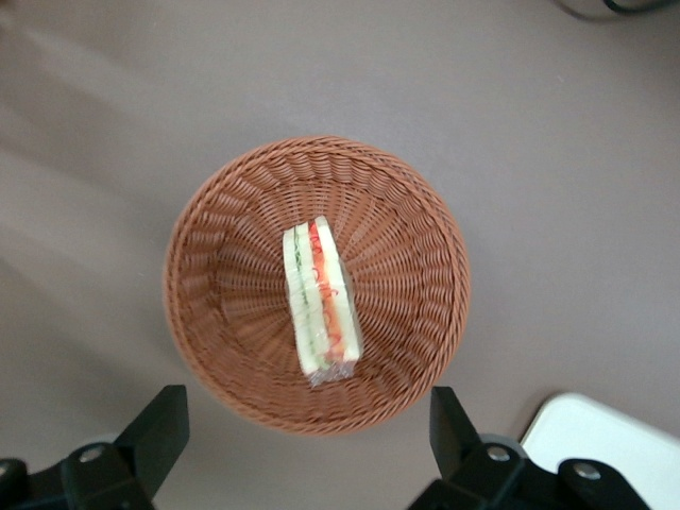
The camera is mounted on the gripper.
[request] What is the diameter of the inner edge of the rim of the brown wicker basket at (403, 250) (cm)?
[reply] 27.1
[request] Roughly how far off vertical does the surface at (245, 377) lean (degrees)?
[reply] 37
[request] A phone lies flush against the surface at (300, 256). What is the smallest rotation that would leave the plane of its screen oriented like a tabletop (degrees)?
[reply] 44
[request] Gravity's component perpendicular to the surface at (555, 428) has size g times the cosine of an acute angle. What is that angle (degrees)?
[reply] 4
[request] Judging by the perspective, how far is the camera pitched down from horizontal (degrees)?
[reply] 82
